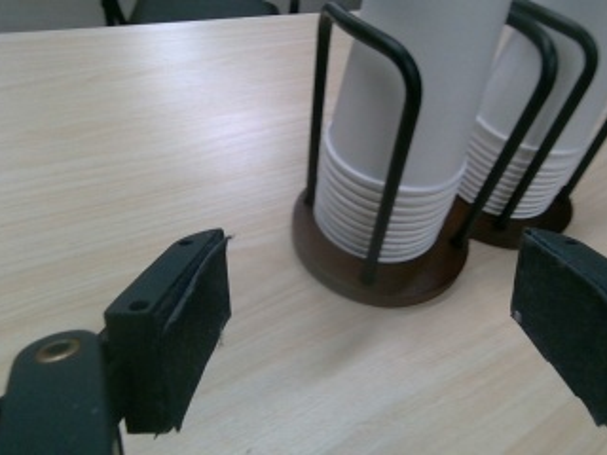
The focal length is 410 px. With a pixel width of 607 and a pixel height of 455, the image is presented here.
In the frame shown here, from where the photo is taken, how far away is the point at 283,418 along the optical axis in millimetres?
174

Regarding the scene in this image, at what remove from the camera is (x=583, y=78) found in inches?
7.12

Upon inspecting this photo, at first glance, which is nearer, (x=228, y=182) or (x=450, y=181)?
(x=450, y=181)

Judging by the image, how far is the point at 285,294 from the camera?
0.715 ft

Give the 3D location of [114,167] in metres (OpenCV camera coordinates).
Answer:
(-0.124, -0.039, 0.277)

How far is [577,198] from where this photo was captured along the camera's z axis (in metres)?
0.30

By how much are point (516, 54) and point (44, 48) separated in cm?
39.7

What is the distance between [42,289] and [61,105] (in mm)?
178

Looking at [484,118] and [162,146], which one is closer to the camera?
[484,118]

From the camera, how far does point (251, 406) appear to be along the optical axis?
176 mm

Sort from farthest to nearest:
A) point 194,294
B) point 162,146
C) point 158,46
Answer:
point 158,46 → point 162,146 → point 194,294

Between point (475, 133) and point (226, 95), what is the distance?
211 millimetres

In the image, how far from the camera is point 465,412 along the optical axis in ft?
0.59

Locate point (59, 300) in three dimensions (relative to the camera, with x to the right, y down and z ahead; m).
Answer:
(-0.118, 0.035, 0.205)

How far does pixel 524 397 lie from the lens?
7.35 inches

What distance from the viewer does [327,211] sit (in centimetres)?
22.1

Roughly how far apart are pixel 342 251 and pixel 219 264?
5.36 inches

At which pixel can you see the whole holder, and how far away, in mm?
(384, 275), 216 mm
